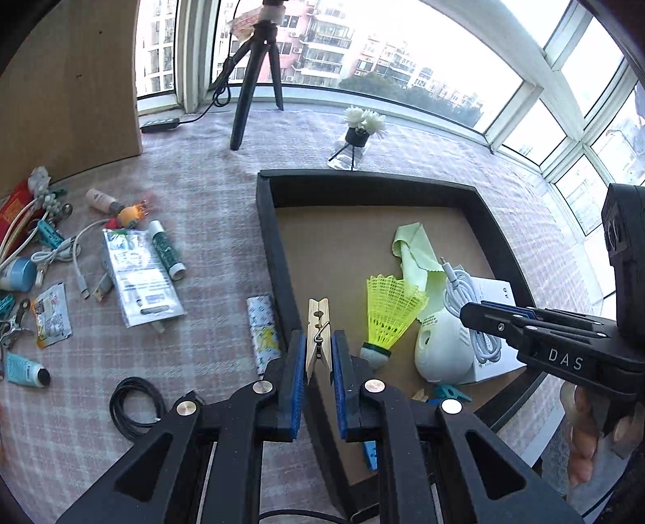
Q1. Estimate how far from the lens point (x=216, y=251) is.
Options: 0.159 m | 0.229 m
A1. 0.229 m

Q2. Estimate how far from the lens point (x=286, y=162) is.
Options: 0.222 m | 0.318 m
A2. 0.318 m

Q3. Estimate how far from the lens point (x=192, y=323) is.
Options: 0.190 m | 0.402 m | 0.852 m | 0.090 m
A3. 0.190 m

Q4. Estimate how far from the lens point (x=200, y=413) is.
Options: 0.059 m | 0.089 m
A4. 0.059 m

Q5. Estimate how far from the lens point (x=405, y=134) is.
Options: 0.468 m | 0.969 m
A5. 0.468 m

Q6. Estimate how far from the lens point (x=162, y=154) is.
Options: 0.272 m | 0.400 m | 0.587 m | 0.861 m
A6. 0.272 m

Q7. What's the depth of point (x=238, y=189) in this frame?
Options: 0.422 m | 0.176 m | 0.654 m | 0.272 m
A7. 0.272 m

